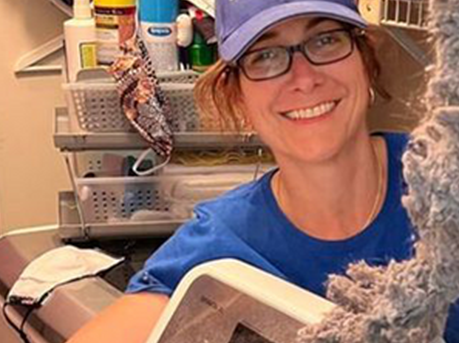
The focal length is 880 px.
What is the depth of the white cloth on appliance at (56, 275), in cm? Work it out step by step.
Opposite edges: (6, 300), (104, 252)
True size ≈ 16.0 cm
Apparent size = √((104 − 6)² + (300 − 252)²) = 109 px
Distance from the camera = focal length × true size ÷ apparent size = 880 × 16.0 ÷ 109 = 129.2 cm
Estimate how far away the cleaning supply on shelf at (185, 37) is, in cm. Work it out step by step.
Opposite edges: (184, 12), (185, 68)
True size ≈ 9.0 cm
Apparent size = √((185 − 184)² + (68 − 12)²) = 56 px
Distance from the camera = focal length × true size ÷ apparent size = 880 × 9.0 ÷ 56 = 141.4 cm
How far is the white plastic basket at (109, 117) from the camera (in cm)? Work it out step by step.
Opposite edges: (68, 105), (195, 99)
True size ≈ 20.1 cm
Apparent size = √((195 − 68)² + (105 − 99)²) = 127 px
Distance from the camera = focal length × true size ÷ apparent size = 880 × 20.1 ÷ 127 = 139.3 cm
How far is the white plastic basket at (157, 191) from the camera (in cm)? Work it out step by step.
Opposite edges: (71, 175), (270, 168)
True size ≈ 32.5 cm
Apparent size = √((270 − 71)² + (175 − 168)²) = 199 px
Distance from the camera = focal length × true size ÷ apparent size = 880 × 32.5 ÷ 199 = 143.7 cm
